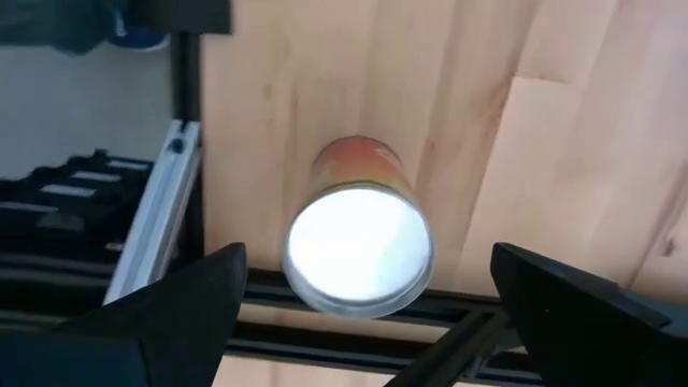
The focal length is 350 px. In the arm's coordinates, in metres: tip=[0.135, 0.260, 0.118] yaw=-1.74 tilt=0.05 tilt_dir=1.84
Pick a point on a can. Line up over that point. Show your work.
Can: pixel (359, 248)
Where the gripper would land: (369, 209)
Error right in the picture ~ -0.004 m
Error up in the picture ~ -0.018 m
Picture right, in the arm's axes = (cos(yaw), sin(yaw)) = (cos(-1.74), sin(-1.74)) = (-0.168, -0.986)
Picture up, in the arm's axes = (-sin(yaw), cos(yaw)) = (0.986, -0.168)
Move = error right * picture right + error up * picture up = -0.004 * (-0.168, -0.986) + (-0.018) * (0.986, -0.168) = (-0.017, 0.007) m
New position = tip + move = (0.135, 0.260) + (-0.017, 0.007) = (0.118, 0.267) m
Distance to move = sqrt((-0.017)**2 + 0.007**2) = 0.018 m
Lined up before the move (within 0.02 m)? 0.018 < 0.02, so yes
